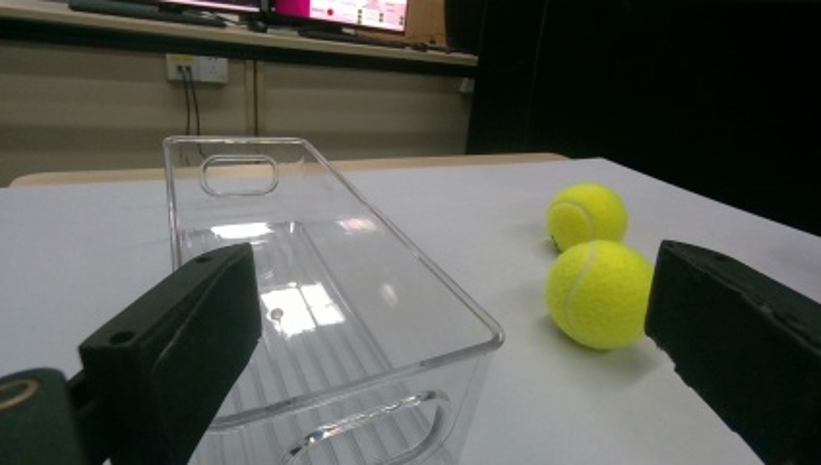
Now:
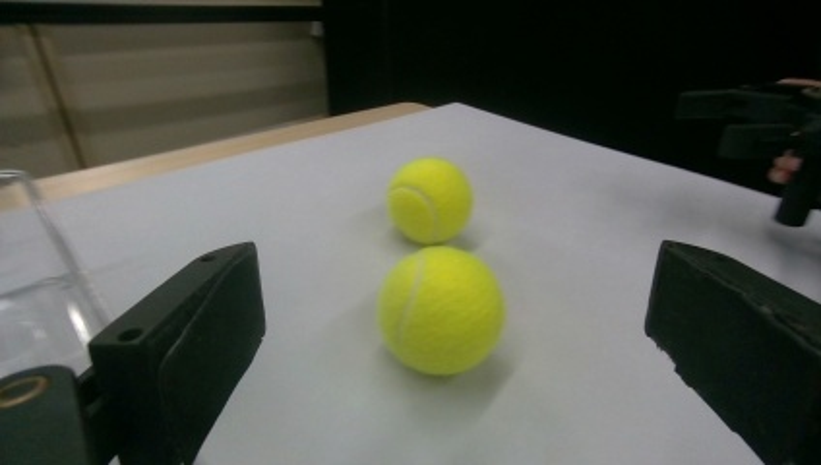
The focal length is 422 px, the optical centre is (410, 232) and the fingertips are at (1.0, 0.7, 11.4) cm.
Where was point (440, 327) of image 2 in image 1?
[607, 295]
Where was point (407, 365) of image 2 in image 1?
[566, 333]
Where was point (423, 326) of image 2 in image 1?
[592, 292]
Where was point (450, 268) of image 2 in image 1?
[619, 253]
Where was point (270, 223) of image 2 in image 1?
[438, 221]
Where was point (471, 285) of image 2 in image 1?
[637, 269]
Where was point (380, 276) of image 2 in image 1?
[538, 271]
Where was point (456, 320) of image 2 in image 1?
[622, 292]
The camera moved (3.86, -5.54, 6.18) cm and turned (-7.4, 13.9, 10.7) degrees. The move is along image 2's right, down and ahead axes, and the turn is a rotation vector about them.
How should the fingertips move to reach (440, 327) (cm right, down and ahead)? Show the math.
In image 1: (607, 295)
Lens distortion: small
Corrected for the turn = (607, 295) rotated by (7.4, -13.9, -10.7) degrees = (495, 212)
Parallax in y = 212 - 327 = -115 px
Pixels from centre = 212 - 232 = -20 px
Depth = (focal length · move down - pixels from centre · move ahead) / parallax = (422 · (-5.54) - (-20) · 6.18) / (-115) = (-2337.88 - (-123.6)) / (-115) = -2214.28 / (-115) = 19.3 cm
Right of the camera = (x - centre x) · depth / focal length = (440 - 410) · 19.3 / 422 = 1.4 cm
Down from the camera = (y - centre y) · depth / focal length = (327 - 232) · 19.3 / 422 = 4.3 cm
From the fingertips = (right, down, depth) - fingertips = (1.4, 4.3, 19.3) - (1.0, 0.7, 11.4) = (0.4, 3.6, 7.9) cm
Between the fingers? no
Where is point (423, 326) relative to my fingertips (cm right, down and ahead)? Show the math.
In image 1: (592, 292)
Lens distortion: small
Corrected for the turn = (592, 292) rotated by (7.4, -13.9, -10.7) degrees = (482, 212)
Parallax in y = 212 - 326 = -114 px
Pixels from centre = 212 - 232 = -20 px
Depth = (focal length · move down - pixels from centre · move ahead) / parallax = (422 · (-5.54) - (-20) · 6.18) / (-114) = (-2337.88 - (-123.6)) / (-114) = -2214.28 / (-114) = 19.4 cm
Right of the camera = (x - centre x) · depth / focal length = (423 - 410) · 19.4 / 422 = 0.6 cm
Down from the camera = (y - centre y) · depth / focal length = (326 - 232) · 19.4 / 422 = 4.3 cm
From the fingertips = (right, down, depth) - fingertips = (0.6, 4.3, 19.4) - (1.0, 0.7, 11.4) = (-0.4, 3.6, 8.0) cm
Between the fingers? no
